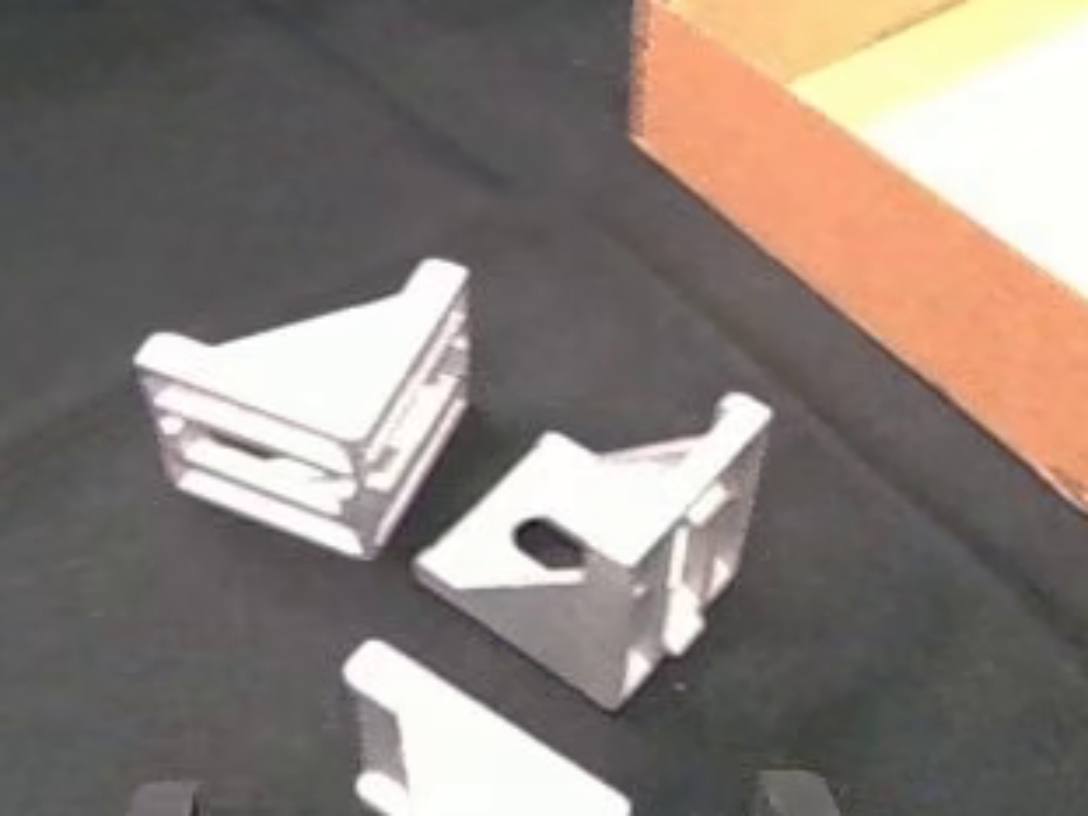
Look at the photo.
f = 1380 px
Any idea how wide the bracket at (x=592, y=562) is?

Around 53 mm

What's the depth to the bracket at (x=592, y=562)?

Around 184 mm

